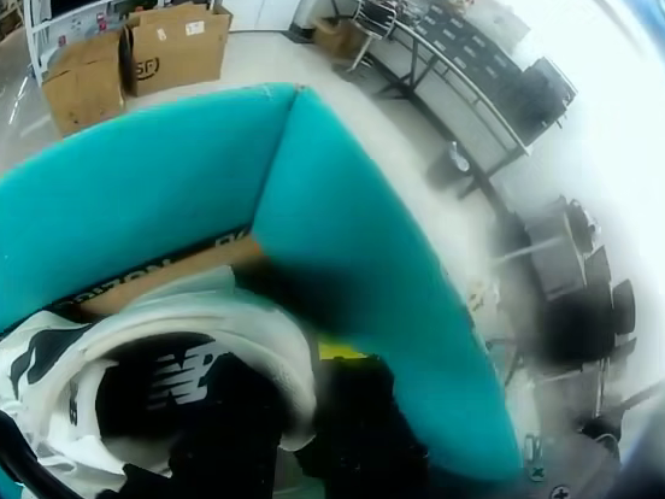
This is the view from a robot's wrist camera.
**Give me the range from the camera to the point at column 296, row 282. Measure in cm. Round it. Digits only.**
18

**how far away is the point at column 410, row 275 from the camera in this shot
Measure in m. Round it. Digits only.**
0.10

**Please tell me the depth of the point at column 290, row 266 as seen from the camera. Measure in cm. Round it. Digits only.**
18

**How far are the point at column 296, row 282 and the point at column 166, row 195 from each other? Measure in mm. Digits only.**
108

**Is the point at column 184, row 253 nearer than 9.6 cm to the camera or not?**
no

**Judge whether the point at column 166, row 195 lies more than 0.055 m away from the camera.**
yes

